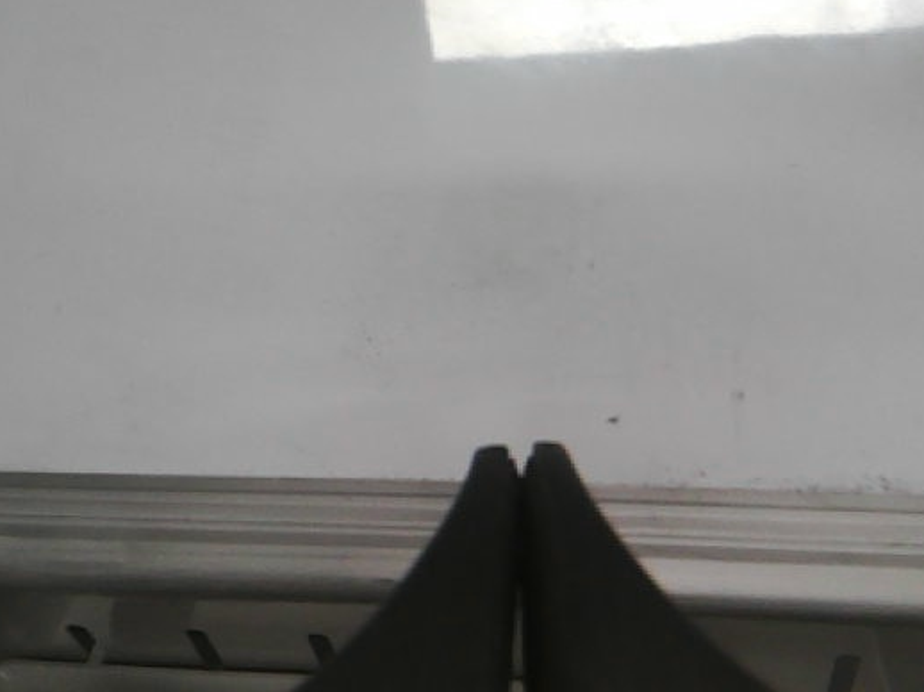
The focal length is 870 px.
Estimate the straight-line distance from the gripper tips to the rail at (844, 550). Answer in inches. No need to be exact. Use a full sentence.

The distance separating the rail at (844, 550) from the fingertips is 3 in.

